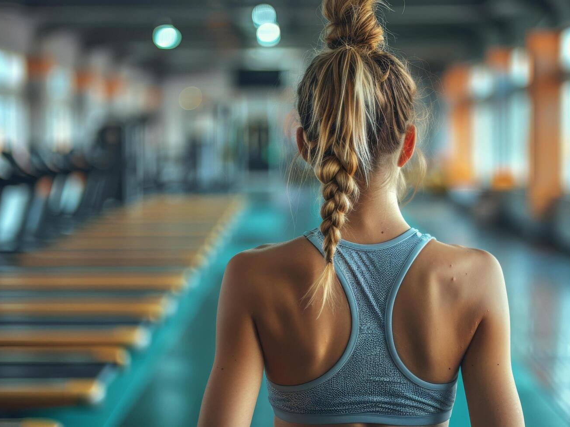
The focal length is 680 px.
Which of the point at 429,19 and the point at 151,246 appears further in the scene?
the point at 429,19

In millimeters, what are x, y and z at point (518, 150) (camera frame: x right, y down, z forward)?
(4250, -1146, 12164)

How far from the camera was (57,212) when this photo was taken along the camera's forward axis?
869cm

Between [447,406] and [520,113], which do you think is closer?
[447,406]

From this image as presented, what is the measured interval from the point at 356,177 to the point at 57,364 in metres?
2.31

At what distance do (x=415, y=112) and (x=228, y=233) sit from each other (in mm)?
8755

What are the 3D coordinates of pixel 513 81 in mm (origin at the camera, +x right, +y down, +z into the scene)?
(4170, -2409, 12215)

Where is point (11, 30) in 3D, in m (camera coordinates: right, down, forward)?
(-5.37, -3.60, 13.58)

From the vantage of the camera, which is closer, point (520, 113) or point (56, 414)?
point (56, 414)

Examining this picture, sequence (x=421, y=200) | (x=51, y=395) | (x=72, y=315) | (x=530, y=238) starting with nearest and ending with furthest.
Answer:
(x=51, y=395) < (x=72, y=315) < (x=530, y=238) < (x=421, y=200)

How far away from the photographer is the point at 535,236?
10.1 meters

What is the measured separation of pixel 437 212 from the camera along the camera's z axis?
557 inches

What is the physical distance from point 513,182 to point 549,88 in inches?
121

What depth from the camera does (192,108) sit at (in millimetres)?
25841

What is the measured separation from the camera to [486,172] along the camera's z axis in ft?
50.6

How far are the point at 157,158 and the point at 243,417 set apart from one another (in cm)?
1449

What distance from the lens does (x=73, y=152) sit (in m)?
8.15

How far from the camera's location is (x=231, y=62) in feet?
74.2

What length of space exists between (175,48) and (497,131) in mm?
10311

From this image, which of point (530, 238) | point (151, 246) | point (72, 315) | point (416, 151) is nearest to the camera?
point (416, 151)

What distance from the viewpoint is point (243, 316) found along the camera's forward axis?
0.94 m

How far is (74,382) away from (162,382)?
127 cm

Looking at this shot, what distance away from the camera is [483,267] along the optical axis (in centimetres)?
92
